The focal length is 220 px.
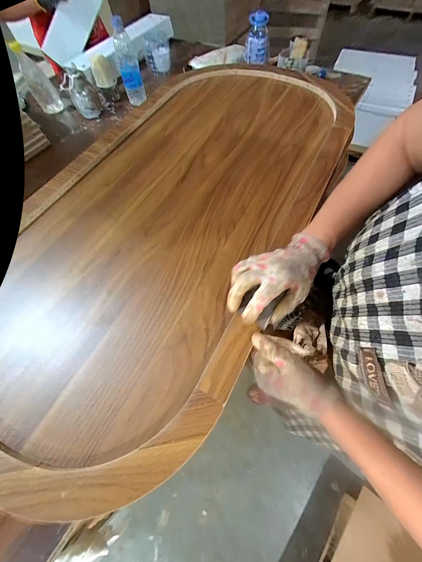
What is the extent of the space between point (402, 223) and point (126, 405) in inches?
14.68

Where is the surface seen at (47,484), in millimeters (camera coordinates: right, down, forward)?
(-186, 232, 250)

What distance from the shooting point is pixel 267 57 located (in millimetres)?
800

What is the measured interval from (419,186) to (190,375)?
0.327m

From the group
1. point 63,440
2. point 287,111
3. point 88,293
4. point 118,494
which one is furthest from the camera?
point 287,111

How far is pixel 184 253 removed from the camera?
40.3cm

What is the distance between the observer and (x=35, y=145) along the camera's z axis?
26.97 inches

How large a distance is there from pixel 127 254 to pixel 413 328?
1.327ft

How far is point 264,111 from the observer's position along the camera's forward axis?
22.26 inches

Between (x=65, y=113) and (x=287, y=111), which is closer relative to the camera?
(x=287, y=111)

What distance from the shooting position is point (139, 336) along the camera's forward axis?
33.4 centimetres

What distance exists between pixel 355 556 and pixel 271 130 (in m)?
1.392

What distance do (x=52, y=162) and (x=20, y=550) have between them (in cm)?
86.0

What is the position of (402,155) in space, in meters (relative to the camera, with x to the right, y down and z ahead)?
(0.250, -0.164, 0.286)

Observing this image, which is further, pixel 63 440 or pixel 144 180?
pixel 144 180

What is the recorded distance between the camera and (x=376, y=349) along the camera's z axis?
0.205 metres

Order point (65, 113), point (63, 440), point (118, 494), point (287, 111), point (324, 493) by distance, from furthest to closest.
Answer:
point (324, 493) > point (65, 113) > point (287, 111) > point (63, 440) > point (118, 494)

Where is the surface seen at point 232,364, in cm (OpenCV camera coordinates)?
(3.0, 11.5, 30.1)

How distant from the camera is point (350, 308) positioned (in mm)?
249

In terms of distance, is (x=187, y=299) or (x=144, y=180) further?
(x=144, y=180)

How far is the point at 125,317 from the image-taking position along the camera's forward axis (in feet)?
1.151

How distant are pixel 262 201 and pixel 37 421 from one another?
0.501 meters

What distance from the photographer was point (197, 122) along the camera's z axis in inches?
23.02
